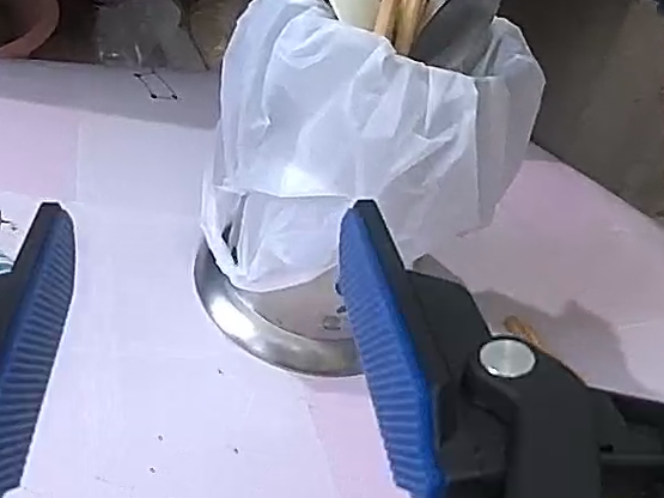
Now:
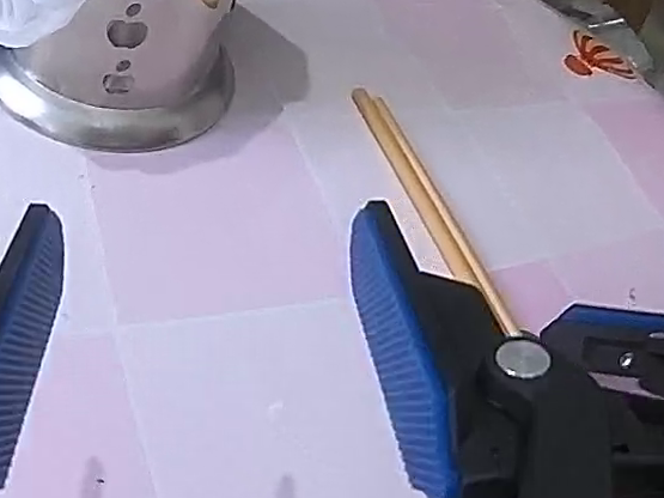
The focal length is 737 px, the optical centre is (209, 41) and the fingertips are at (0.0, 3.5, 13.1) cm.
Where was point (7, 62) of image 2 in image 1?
[225, 289]
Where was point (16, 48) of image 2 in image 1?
[250, 289]
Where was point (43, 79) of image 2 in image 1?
[264, 312]
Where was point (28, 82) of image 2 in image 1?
[244, 309]
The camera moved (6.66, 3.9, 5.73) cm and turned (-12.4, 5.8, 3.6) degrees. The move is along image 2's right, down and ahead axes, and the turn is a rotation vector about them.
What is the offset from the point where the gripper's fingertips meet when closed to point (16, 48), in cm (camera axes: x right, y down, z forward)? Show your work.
In image 1: (250, 289)
Lens distortion: small
With the camera's turn undone = (250, 289) rotated by (12.4, -5.8, -3.6) degrees = (185, 120)
Shift in x = 185 - 16 = 169 px
Pixels from centre = 185 - 209 = -24 px
Depth = (focal length * move right - pixels from centre * move ahead) / shift = (737 * 6.66 - (-24) * 5.73) / 169 = (4908.42 - (-137.52)) / 169 = 5045.94 / 169 = 29.9 cm
Right of the camera ~ -8.1 cm
Down from the camera ~ 0.3 cm
Offset = (right, down, depth) - fingertips = (-8.1, 0.3, 29.9) - (0.0, 3.5, 13.1) = (-8.1, -3.2, 16.8) cm
If I closed now, would that point be between the fingertips? no
